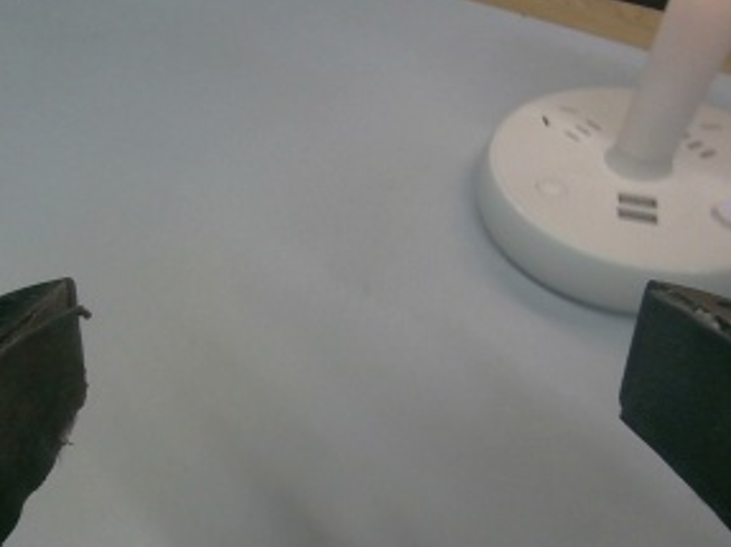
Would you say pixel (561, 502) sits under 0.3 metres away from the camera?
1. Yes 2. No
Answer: 1. Yes
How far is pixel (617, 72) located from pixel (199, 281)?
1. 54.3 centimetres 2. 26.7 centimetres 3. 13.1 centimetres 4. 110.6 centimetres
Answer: 2. 26.7 centimetres
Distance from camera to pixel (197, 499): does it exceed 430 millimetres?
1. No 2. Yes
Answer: 1. No
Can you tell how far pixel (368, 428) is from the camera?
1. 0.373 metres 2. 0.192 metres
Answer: 2. 0.192 metres
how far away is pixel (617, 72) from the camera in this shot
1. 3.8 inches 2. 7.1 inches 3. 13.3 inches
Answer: 3. 13.3 inches
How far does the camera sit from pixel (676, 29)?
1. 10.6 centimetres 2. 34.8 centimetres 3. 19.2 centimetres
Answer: 3. 19.2 centimetres
